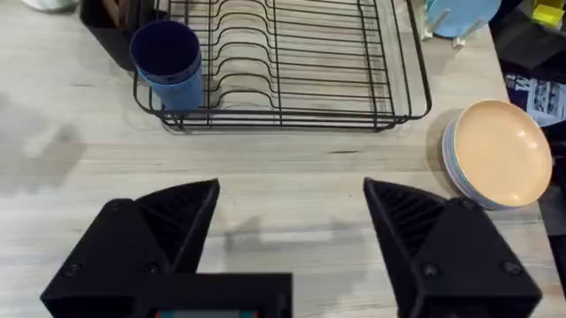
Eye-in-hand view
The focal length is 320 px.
Measured from the camera, the closer of the spot at pixel (501, 39) and the rack located at (301, 71) is the rack located at (301, 71).
The estimated distance from the rack located at (301, 71) to the spot at pixel (245, 203) is 24.1 cm.
The vector from the spot at pixel (199, 26) to the spot at pixel (292, 60) has a length of 16.4 cm.
The camera sees the spot at pixel (292, 60) at a depth of 55.2 cm.
The spot at pixel (306, 169) and the spot at pixel (308, 280) sit about 16.1 cm from each other.
Relative to the camera, the spot at pixel (308, 280) sits at a depth of 45.3 cm.
Measured in 3D, the distance from the spot at pixel (501, 39) to the spot at pixel (290, 106) is 145.6 cm.
